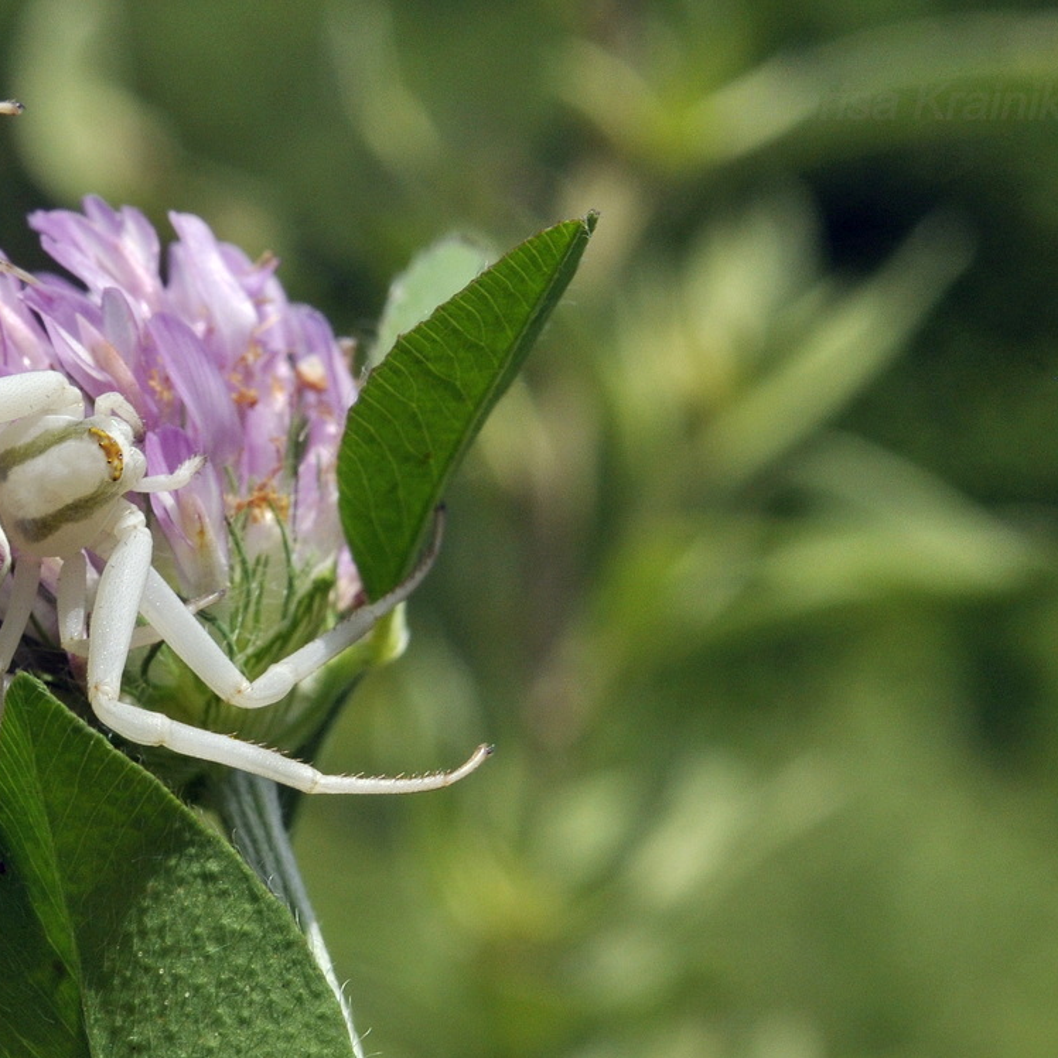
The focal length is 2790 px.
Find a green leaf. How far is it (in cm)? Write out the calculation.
Location: (440, 400)
Endpoints: (354, 555), (591, 214)
Span in pixels = √((591 − 354)² + (555 − 214)²) = 415 px
Physical span ≈ 1.6 cm
Distance = focal length × physical span / span in pixels = 2790 × 1.6 / 415 = 10.8 cm
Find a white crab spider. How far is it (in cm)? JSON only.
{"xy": [34, 524], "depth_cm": 12.0}
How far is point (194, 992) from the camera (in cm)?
9.7
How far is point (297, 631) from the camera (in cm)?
12.2
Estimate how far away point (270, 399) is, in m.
0.12
